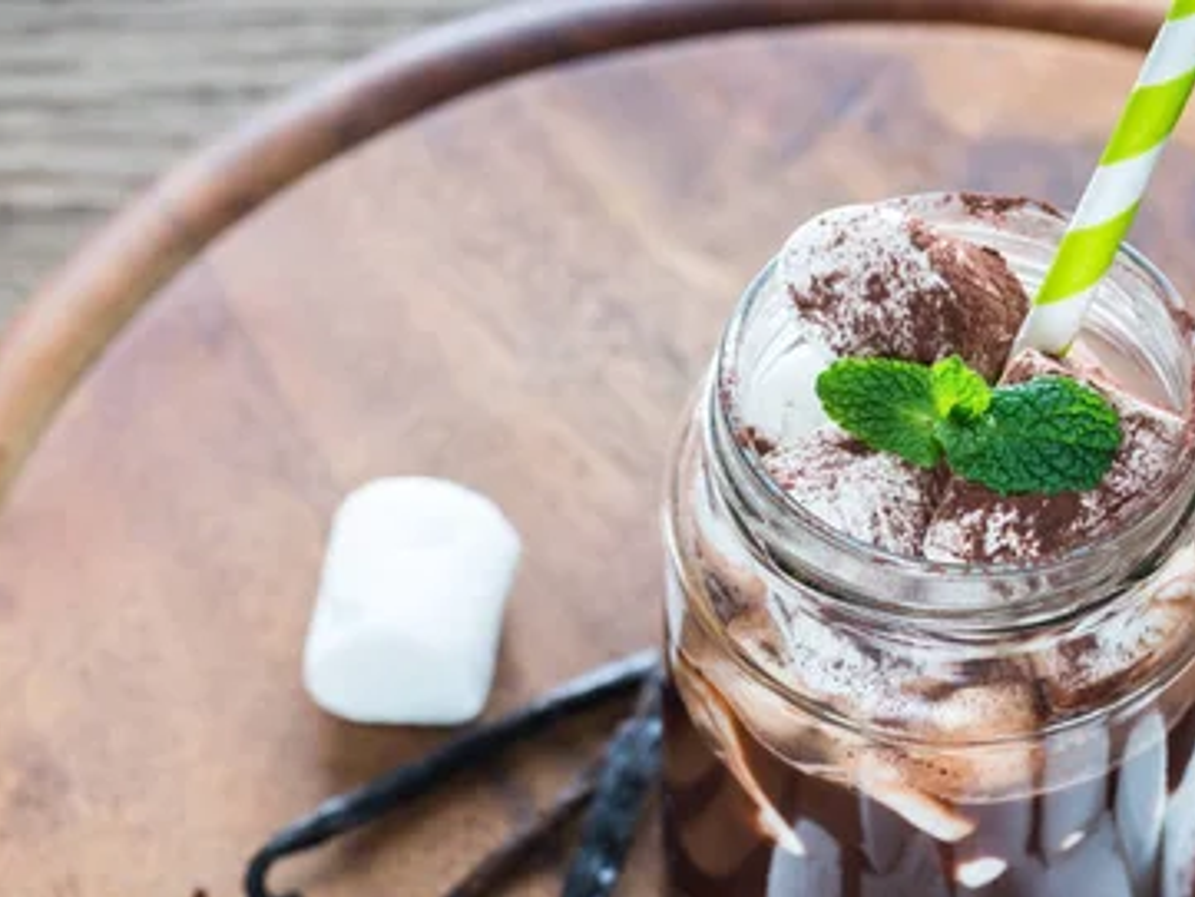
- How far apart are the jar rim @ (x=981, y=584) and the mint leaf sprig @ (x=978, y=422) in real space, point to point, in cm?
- 2.1 cm
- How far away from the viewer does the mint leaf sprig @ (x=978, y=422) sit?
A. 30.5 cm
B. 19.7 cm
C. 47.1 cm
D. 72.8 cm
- C. 47.1 cm
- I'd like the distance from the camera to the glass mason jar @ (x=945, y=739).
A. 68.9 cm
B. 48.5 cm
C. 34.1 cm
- B. 48.5 cm
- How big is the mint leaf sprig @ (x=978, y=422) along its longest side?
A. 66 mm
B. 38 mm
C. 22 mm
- B. 38 mm
